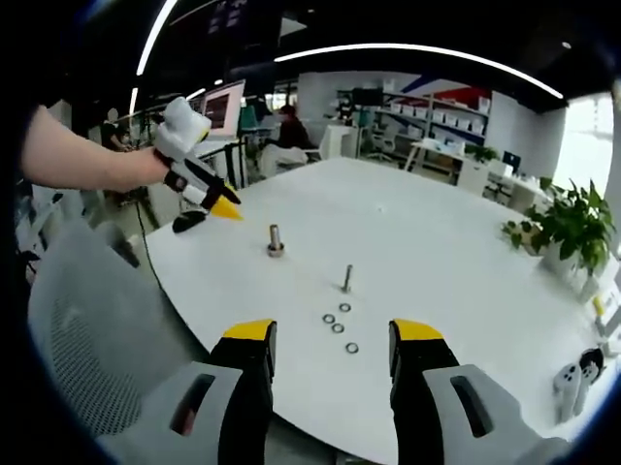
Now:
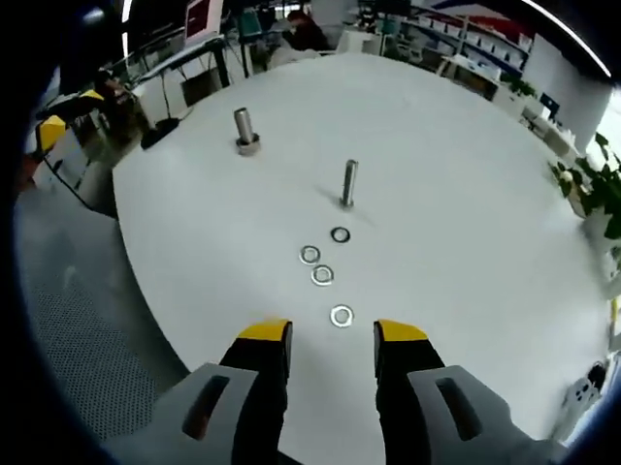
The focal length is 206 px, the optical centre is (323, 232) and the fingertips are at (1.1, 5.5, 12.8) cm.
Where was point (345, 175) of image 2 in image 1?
[346, 274]
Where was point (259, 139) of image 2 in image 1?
[284, 246]
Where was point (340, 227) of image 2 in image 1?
[344, 303]
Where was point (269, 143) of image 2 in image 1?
[290, 247]
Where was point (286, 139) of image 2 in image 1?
[301, 247]
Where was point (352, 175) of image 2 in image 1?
[351, 273]
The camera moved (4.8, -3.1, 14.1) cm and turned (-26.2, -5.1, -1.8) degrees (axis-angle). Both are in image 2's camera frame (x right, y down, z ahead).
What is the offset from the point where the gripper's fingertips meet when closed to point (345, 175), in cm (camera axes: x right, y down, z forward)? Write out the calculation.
Match in image 1: (346, 274)
Lens distortion: small
Without the rotation = (346, 274) rotated by (26.2, 5.1, 1.8) degrees = (366, 179)
Shift in x = 366 - 345 = 21 px
Pixels from centre = 366 - 323 = 43 px
Depth = (focal length · move right - pixels from centre · move ahead) / shift = (206 · 4.8 - 43 · 14.1) / 21 = (988.8 - 606.3) / 21 = 382.5 / 21 = 18.2 cm
Right of the camera ≈ 2.1 cm
Down from the camera ≈ -5.2 cm
From the fingertips = (right, down, depth) - fingertips = (2.1, -5.2, 18.2) - (1.1, 5.5, 12.8) = (1.0, -10.7, 5.4) cm
Would closing now pinch that exact spot? no
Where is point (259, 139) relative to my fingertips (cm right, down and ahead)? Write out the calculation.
Match in image 1: (284, 246)
Lens distortion: too large to triangulate
Estimated depth ≈ 26.0 cm
Right of the camera ≈ -9.0 cm
Down from the camera ≈ -13.2 cm
From the fingertips = (right, down, depth) - fingertips = (-9.0, -13.2, 26.0) - (1.1, 5.5, 12.8) = (-10.1, -18.7, 13.2) cm
Would closing now pinch that exact spot? no
